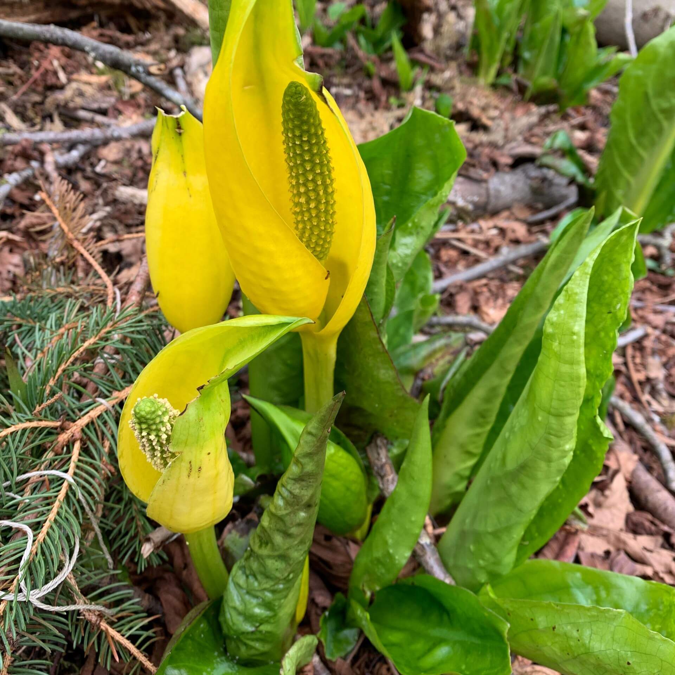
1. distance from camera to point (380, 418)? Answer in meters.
0.599m, roughly.
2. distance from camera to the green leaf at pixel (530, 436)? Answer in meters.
0.482m, roughly.
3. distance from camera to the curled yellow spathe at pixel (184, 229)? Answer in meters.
0.475m, roughly.
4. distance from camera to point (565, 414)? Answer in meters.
0.456m, roughly.
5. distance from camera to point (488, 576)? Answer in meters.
0.557m, roughly.
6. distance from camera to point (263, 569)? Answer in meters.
0.460m, roughly.
